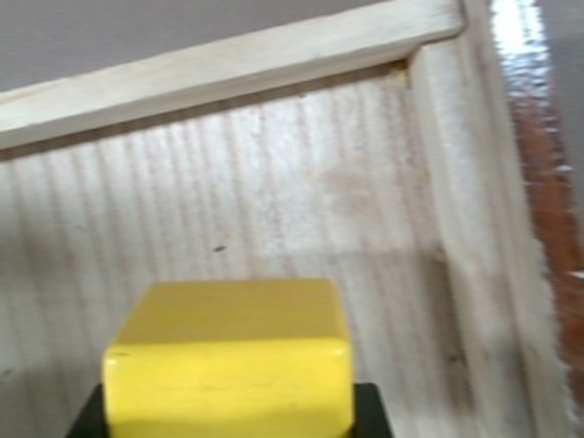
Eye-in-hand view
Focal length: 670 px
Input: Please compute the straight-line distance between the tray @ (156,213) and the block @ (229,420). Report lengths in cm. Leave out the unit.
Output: 8.6
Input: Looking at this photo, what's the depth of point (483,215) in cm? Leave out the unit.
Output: 17.0
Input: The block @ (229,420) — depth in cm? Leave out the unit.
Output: 13.8
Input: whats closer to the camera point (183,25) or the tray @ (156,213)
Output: tray @ (156,213)
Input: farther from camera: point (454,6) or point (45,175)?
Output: point (45,175)
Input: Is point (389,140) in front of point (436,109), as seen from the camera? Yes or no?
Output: No.
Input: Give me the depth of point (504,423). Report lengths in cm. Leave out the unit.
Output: 18.1
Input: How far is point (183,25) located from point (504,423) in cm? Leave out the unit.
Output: 22.3
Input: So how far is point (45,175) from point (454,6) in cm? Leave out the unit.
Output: 13.0
